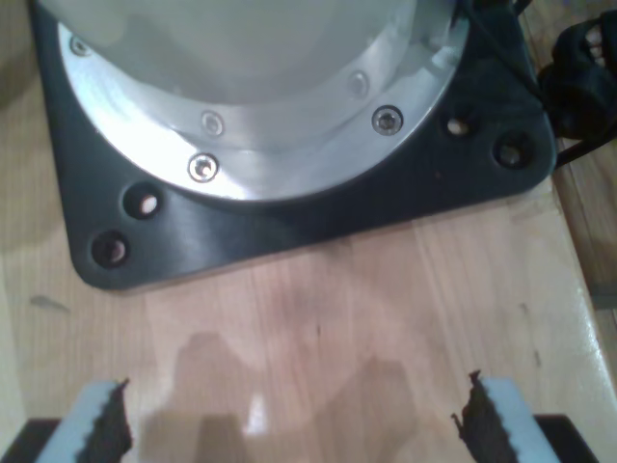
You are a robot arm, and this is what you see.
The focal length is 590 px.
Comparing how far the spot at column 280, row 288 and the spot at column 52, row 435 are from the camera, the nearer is the spot at column 52, row 435.
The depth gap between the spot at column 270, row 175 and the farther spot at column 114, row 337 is 0.026 meters.
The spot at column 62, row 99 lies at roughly 0.188 meters from the camera.
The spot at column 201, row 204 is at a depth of 0.171 meters.
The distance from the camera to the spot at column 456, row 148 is 0.179 meters.
